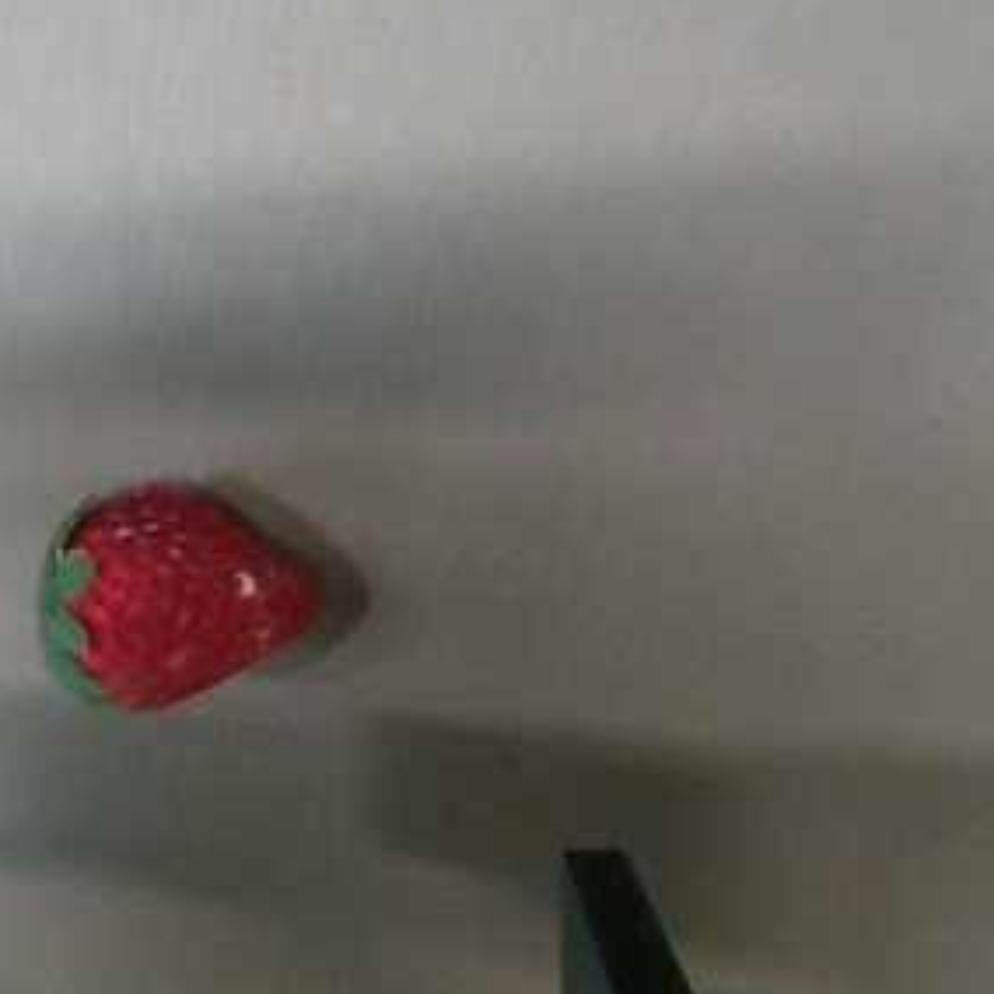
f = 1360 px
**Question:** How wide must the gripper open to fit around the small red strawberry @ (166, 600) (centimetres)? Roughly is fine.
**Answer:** 4 cm.

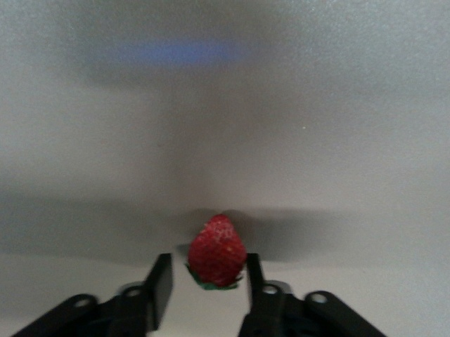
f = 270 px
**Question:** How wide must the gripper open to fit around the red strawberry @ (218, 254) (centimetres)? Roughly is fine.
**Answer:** 3 cm.

